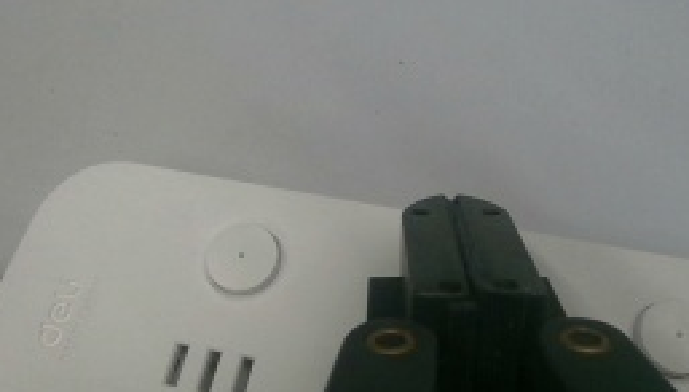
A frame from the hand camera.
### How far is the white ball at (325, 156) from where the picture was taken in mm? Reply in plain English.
This image doesn't seem to have a white ball in it.

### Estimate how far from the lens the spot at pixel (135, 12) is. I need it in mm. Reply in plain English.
I'd estimate 186 mm.

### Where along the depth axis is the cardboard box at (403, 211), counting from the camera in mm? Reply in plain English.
I can't answer that: there isn't a cardboard box in the photo.

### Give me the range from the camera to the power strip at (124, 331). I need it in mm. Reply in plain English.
Approximately 112 mm.

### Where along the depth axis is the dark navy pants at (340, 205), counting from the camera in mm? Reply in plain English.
I'd need a view that shows the dark navy pants, and this one doesn't.

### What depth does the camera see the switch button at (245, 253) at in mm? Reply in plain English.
115 mm.

